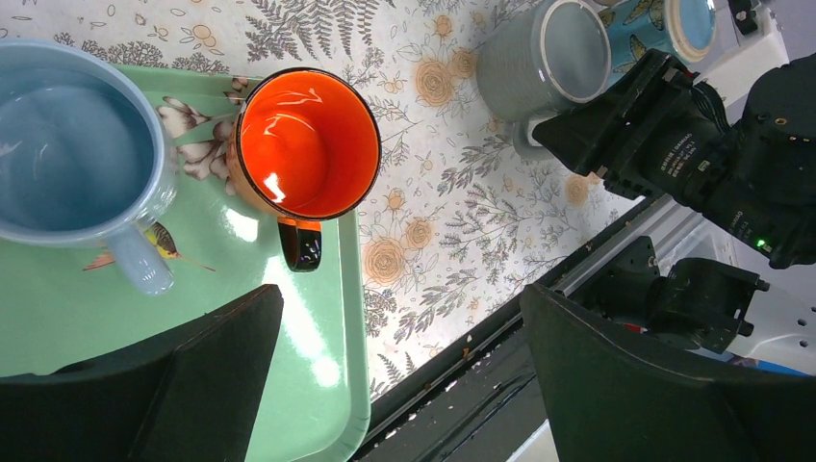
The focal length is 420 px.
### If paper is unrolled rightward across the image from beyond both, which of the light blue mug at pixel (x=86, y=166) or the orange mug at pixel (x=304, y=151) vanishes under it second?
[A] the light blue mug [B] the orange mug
B

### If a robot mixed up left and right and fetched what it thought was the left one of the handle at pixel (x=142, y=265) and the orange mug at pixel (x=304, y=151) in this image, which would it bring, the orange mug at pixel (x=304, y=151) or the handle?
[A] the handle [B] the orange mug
B

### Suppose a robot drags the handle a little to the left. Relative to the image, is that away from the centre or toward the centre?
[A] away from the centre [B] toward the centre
A

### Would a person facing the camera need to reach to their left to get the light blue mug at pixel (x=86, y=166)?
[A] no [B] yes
A

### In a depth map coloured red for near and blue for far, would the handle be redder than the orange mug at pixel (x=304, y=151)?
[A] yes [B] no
A

